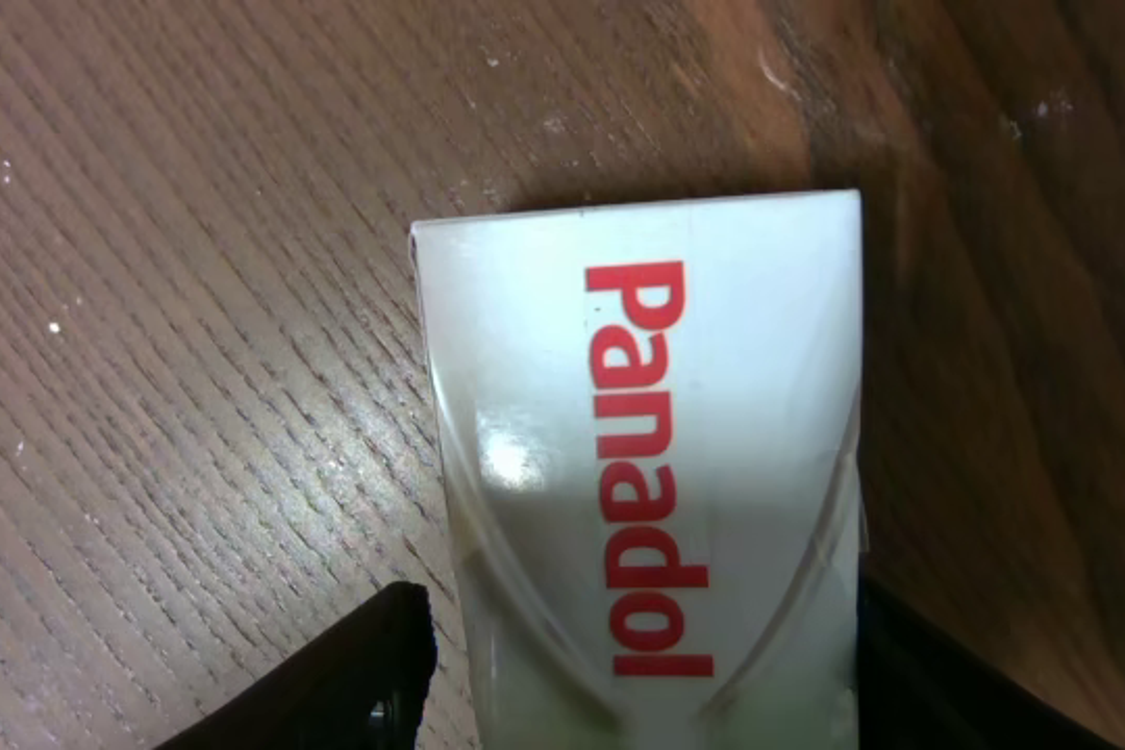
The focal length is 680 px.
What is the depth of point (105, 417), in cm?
10.9
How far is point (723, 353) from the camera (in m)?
0.074
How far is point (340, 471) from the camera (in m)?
0.108
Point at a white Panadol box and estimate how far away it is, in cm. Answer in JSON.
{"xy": [642, 459], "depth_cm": 7.5}
